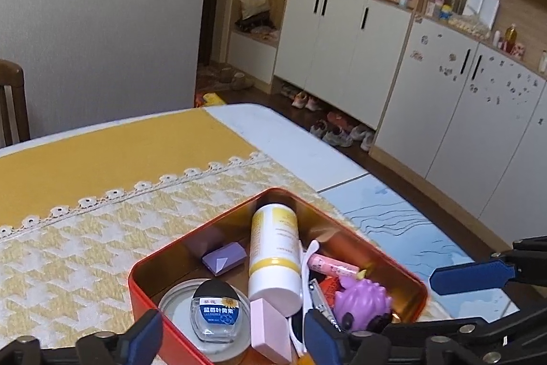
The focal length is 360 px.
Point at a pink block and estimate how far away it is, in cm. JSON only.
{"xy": [270, 331], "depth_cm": 25.9}
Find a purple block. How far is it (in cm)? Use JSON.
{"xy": [227, 256], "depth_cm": 32.8}
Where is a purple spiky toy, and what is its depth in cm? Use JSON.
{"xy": [365, 299], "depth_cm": 26.8}
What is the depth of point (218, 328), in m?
0.246
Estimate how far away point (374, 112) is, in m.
2.000
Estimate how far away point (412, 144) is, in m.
1.863
